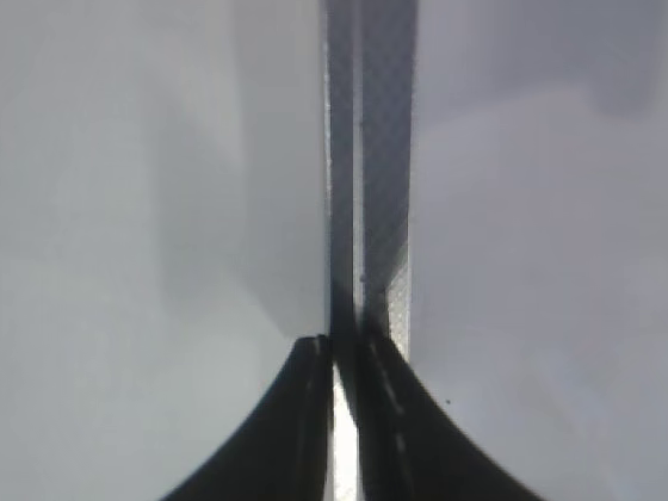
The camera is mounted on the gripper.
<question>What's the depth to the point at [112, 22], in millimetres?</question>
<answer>109</answer>
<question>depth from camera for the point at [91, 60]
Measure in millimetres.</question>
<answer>111</answer>
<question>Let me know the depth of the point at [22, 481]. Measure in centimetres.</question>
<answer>14.4</answer>
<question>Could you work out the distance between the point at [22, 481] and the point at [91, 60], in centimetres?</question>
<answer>10.2</answer>
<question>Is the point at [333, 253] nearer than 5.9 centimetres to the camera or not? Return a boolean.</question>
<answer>false</answer>
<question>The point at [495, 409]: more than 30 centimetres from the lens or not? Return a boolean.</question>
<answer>false</answer>
